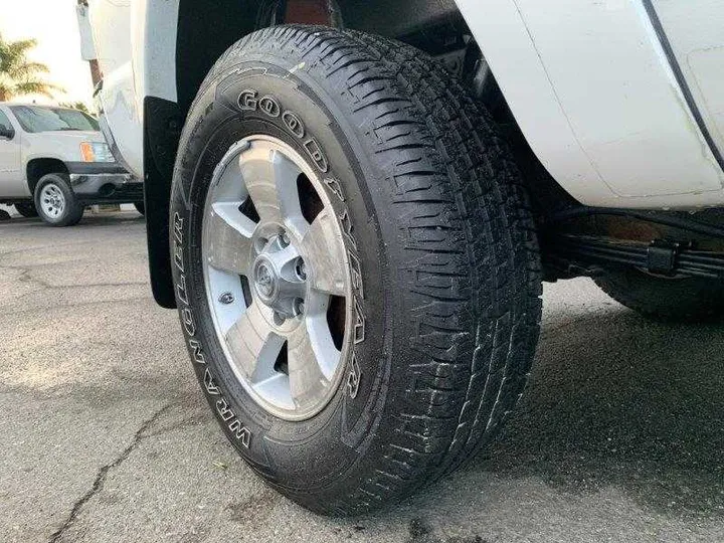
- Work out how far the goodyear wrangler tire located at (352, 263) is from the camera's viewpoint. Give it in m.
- 1.42 m
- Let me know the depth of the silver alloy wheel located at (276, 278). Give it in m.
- 1.62 m
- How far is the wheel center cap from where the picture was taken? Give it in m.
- 1.65 m
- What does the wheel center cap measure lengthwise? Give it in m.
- 0.08 m
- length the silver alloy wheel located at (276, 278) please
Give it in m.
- 0.47 m
